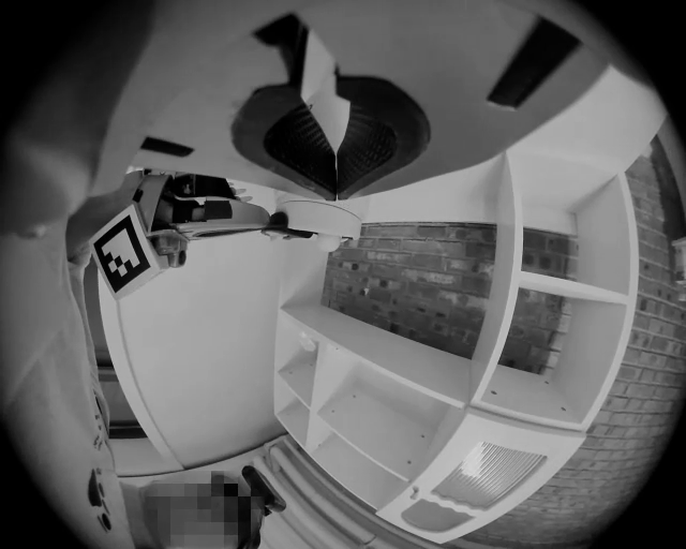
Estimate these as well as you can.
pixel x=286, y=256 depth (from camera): 643 millimeters.
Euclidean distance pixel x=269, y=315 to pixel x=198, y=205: 940 millimeters.
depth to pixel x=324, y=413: 485 millimeters.
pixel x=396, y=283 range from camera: 641 millimeters.
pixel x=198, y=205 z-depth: 123 millimeters.
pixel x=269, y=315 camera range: 959 millimeters.
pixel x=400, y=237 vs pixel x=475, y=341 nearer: Pixel x=475, y=341.
